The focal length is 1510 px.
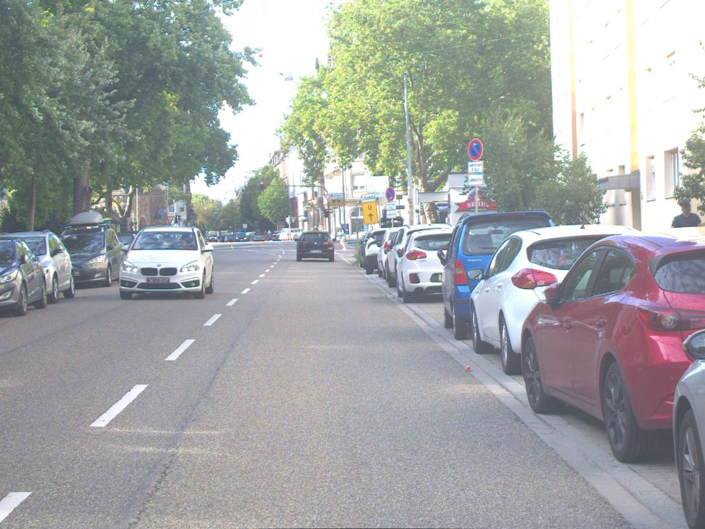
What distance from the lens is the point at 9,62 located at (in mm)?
43990

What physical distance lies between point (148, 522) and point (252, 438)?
317 centimetres

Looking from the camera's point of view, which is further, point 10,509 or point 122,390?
point 122,390

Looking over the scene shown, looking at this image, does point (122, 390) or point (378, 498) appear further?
point (122, 390)

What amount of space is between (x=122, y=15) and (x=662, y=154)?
25.5m

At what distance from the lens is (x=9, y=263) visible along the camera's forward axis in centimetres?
2740

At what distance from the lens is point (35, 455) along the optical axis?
406 inches

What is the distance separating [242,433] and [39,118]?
113ft

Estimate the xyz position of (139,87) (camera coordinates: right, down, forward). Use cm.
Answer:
(-948, -779, 6701)

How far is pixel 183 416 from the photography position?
40.7ft

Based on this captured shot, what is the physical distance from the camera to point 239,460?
1002 centimetres

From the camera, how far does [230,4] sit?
231ft

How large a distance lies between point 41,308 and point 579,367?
17.9 m

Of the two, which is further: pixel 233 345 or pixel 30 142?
pixel 30 142

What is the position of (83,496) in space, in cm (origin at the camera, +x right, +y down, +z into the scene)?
(-154, 132, 864)

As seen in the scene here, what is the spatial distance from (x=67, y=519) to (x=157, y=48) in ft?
192

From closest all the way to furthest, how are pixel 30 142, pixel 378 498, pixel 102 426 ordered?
pixel 378 498, pixel 102 426, pixel 30 142

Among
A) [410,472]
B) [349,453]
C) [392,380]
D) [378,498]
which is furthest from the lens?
[392,380]

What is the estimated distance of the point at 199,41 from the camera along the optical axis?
64.0 m

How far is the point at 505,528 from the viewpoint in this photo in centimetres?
789

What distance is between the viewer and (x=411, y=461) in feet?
33.1

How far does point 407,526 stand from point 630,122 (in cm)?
4853

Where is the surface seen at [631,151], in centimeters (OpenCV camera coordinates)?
(1009, -407, 5463)
